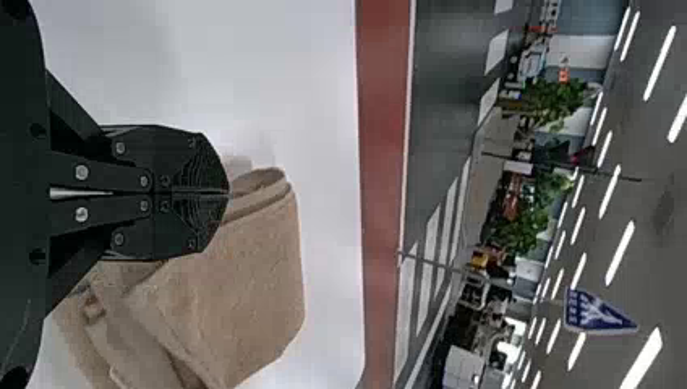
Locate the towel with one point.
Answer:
[235,284]

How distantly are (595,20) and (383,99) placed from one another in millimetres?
12450

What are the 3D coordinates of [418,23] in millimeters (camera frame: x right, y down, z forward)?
(626, -1413, 2908)

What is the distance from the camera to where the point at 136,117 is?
24.5 centimetres

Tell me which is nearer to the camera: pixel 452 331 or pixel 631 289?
pixel 631 289

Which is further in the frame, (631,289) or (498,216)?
(498,216)

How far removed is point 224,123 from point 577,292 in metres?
3.56

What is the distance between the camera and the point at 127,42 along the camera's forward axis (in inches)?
9.03

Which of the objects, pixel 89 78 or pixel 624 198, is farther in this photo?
pixel 624 198

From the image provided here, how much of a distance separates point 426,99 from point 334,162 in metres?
3.23

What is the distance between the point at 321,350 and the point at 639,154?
7.66m

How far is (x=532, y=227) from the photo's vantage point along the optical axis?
10452 millimetres

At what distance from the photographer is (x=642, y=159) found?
19.246 ft

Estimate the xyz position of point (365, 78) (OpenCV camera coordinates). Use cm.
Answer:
(14.7, -77.3, 236.9)

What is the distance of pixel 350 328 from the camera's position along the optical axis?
68.6cm

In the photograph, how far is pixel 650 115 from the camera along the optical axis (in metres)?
6.08

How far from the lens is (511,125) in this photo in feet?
29.30

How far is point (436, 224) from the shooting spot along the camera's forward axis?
5090mm
